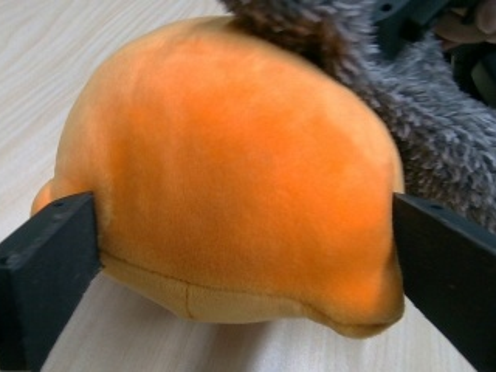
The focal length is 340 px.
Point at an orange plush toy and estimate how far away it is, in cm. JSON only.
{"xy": [230, 154], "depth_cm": 7.5}
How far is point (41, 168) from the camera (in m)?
0.195
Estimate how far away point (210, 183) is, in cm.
7.7
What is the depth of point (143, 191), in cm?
8.3
